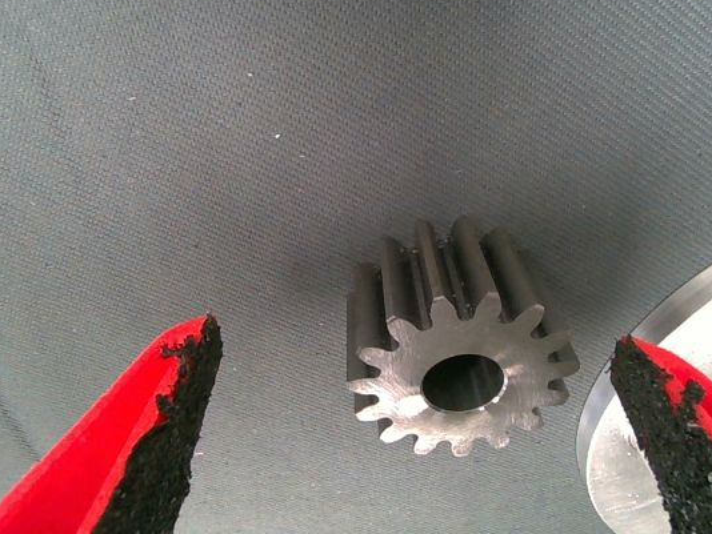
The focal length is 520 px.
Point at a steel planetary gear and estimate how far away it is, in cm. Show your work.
Position in the image: (458, 370)
Edge pixels: (386, 238), (502, 446)
Apparent span = √((502 - 386)² + (446 - 238)²) = 238 px
True span ≈ 4.7 cm
Depth = focal length × true span / apparent span = 520 × 4.7 / 238 = 10.3 cm
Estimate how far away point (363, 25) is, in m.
0.09
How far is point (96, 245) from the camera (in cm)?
10.3
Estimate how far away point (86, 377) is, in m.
0.12
